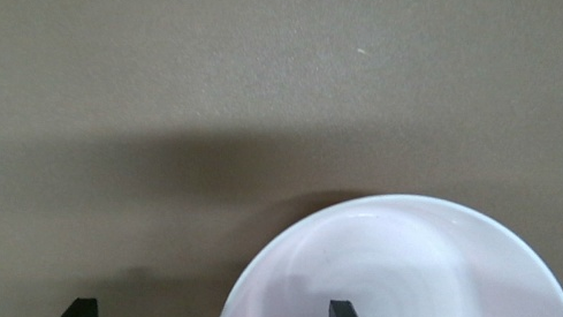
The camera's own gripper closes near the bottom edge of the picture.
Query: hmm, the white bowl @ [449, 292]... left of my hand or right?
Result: Right for the white bowl.
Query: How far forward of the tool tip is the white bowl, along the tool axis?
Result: Around 2.0 cm to go.
